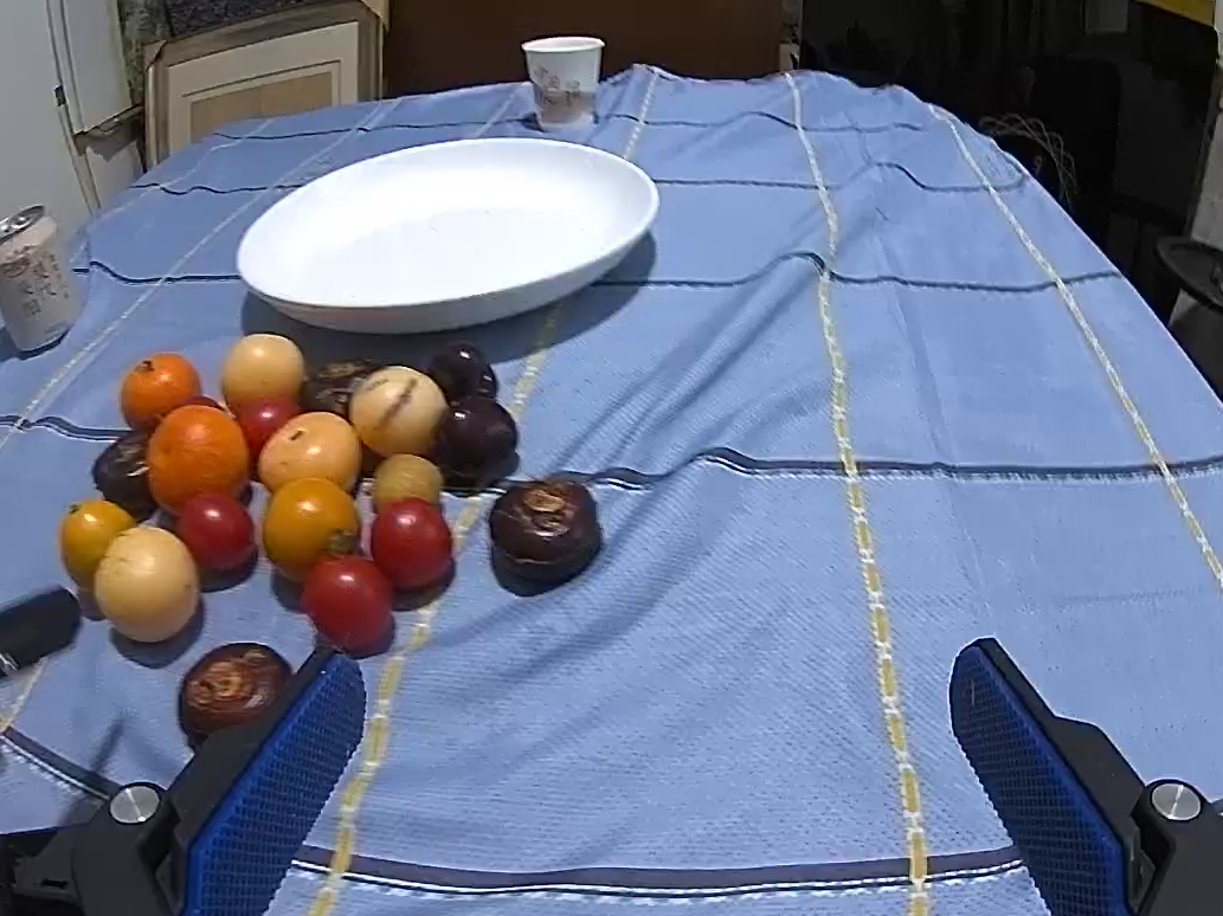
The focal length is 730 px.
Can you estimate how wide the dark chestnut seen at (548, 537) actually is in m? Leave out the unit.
0.036
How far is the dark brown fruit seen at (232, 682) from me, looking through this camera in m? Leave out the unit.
0.184
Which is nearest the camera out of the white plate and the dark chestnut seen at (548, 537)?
dark chestnut
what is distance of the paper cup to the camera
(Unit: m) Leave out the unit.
0.586
